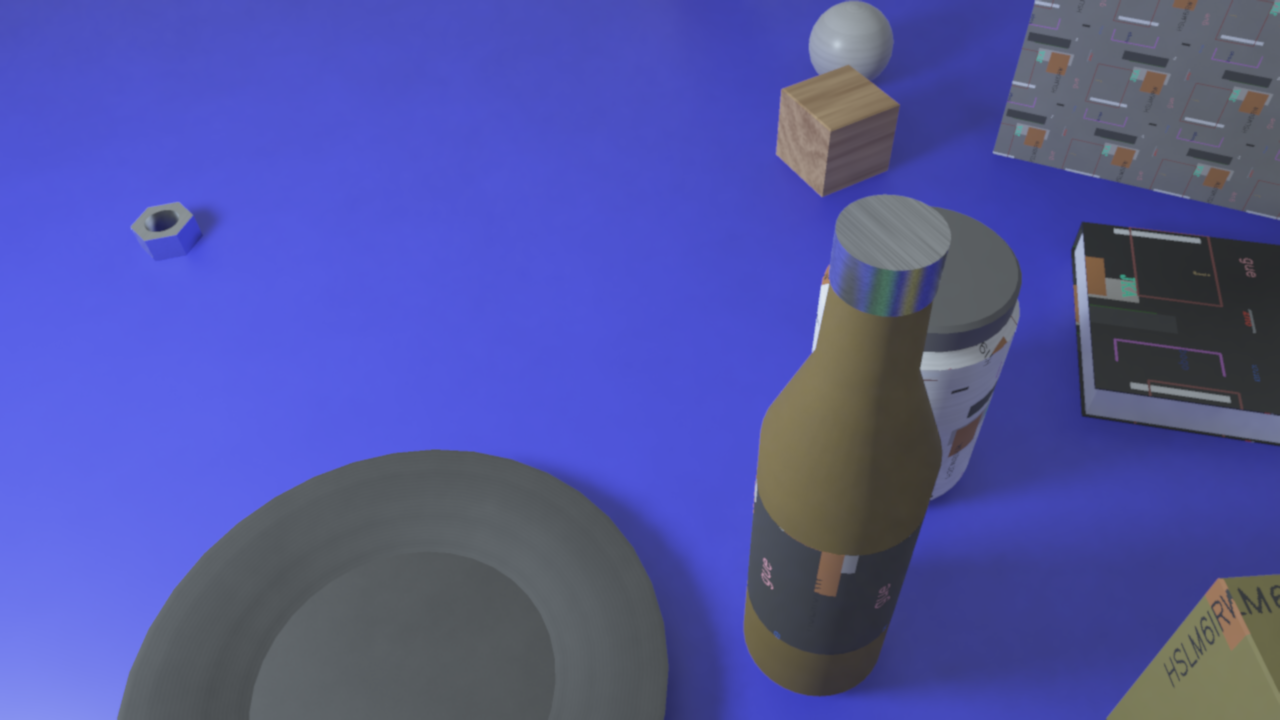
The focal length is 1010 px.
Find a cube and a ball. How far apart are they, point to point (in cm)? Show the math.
Cube: at (836, 129), depth ≈ 59.3 cm
Ball: at (851, 39), depth ≈ 66.4 cm
Difference across the image ≈ 7.9 cm
Depth difference = 66.4 - 59.3 = 7.1 cm
Distance = √(difference across the image² + depth difference²) = √(7.9² + 7.1²) = 10.6 cm
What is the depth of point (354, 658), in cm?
43.4
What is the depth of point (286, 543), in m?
0.46
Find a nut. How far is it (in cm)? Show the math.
Location: (167, 231)
Opposite edges: (147, 251), (187, 211)
Size in pixels = √((187 - 147)² + (251 - 211)²) = 57 px
Real size ≈ 3.4 cm
Distance = focal length × real size / size in pixels = 1010 × 3.4 / 57 = 60.2 cm
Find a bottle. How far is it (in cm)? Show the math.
Location: (848, 457)
Opposite edges: (760, 436), (941, 454)
Size in pixels = √((941 - 760)² + (454 - 436)²) = 182 px
Real size ≈ 5.7 cm
Distance = focal length × real size / size in pixels = 1010 × 5.7 / 182 = 31.6 cm
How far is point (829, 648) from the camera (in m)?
0.39
